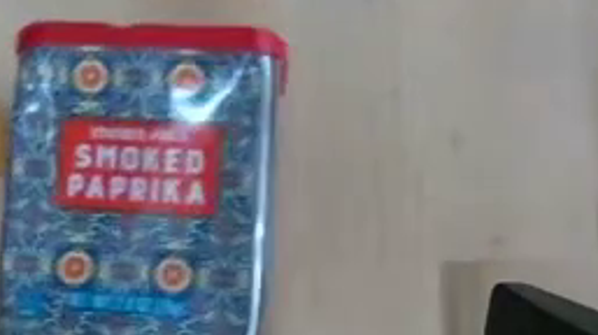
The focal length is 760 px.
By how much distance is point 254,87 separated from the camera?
0.568 ft

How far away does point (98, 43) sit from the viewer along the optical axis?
17.1cm

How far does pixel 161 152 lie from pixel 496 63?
105 millimetres

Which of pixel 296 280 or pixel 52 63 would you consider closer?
pixel 52 63

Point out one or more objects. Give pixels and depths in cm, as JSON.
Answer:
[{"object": "smoked paprika tin", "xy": [140, 203], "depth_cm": 16.8}]

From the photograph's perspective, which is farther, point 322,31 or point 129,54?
point 322,31

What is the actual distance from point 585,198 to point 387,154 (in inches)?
2.14

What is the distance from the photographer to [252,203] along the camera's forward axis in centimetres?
16.9

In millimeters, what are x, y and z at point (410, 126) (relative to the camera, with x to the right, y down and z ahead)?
(30, -11, 221)

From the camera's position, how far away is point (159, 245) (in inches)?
6.56

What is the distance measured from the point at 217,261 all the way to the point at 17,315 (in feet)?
0.151

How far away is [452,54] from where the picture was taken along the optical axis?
0.226 meters

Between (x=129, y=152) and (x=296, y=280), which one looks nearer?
(x=129, y=152)

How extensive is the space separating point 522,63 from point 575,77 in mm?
15

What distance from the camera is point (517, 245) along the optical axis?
21.8 cm

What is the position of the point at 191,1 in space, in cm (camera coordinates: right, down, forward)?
(-3.2, -4.9, 22.3)

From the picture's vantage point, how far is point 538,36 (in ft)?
0.750

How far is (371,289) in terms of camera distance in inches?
8.36
